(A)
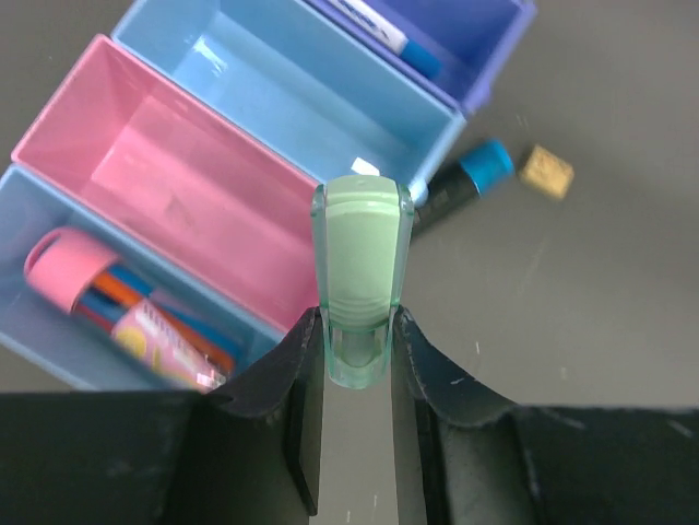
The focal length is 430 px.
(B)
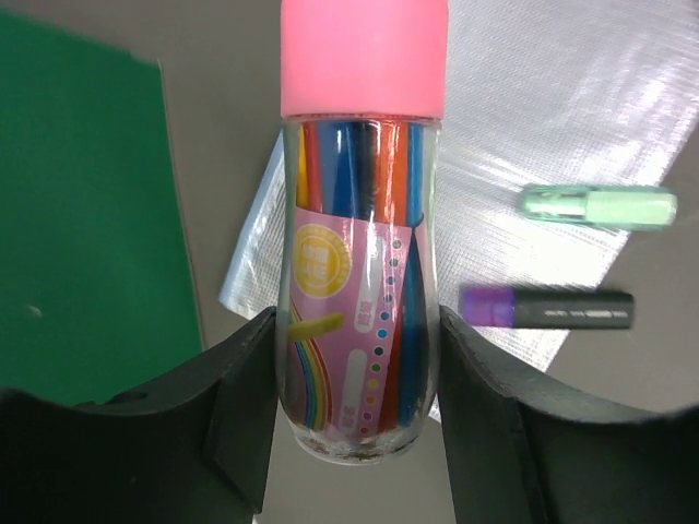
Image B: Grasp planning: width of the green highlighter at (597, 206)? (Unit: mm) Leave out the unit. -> 26
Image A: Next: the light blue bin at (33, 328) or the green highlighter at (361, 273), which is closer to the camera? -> green highlighter
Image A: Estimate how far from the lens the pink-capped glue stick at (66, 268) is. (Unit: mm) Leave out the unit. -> 228
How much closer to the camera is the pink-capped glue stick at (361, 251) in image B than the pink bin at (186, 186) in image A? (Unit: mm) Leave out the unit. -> 173
